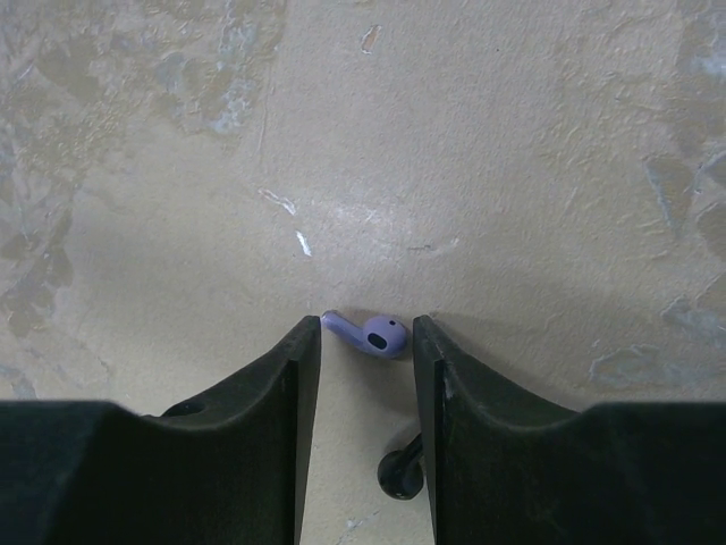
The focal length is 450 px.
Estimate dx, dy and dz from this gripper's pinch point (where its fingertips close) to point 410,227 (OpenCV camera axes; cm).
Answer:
(1.4, -3.3, 0.1)

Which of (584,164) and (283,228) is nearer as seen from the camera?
(584,164)

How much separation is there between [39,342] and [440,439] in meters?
0.22

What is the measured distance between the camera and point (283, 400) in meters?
0.09

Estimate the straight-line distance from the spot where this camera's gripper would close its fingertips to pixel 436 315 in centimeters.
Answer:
2.4

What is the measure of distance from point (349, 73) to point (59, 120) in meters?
0.14

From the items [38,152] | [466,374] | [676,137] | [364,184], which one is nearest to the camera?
[466,374]

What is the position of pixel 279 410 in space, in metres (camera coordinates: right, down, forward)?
(-0.017, 0.025, 0.083)

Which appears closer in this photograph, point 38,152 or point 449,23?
point 449,23

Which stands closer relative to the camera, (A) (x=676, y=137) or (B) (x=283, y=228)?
(A) (x=676, y=137)

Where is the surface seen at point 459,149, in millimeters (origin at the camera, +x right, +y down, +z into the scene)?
(29, -41, 142)

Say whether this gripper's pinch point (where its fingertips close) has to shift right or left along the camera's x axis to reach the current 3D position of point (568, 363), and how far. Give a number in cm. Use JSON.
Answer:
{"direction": "right", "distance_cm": 6.3}

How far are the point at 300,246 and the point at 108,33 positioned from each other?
0.12 m

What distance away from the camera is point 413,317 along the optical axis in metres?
0.15

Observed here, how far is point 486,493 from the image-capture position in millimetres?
62

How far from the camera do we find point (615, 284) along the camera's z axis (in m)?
0.13

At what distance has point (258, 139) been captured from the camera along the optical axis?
165 millimetres

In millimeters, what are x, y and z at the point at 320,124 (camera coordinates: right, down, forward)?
(-18, -54, 157)

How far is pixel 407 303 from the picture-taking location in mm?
154

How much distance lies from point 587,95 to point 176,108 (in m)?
0.15

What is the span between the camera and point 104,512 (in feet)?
0.12

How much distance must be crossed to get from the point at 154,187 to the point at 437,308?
0.13 m

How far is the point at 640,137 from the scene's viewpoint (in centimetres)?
12.6

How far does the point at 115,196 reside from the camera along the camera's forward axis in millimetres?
191

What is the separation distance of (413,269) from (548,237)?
0.144 feet

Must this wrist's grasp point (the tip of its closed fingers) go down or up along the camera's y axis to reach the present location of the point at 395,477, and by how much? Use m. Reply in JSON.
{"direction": "down", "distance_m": 0.052}

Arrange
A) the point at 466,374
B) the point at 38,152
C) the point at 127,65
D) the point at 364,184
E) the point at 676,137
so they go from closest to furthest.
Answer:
the point at 466,374 < the point at 676,137 < the point at 364,184 < the point at 127,65 < the point at 38,152
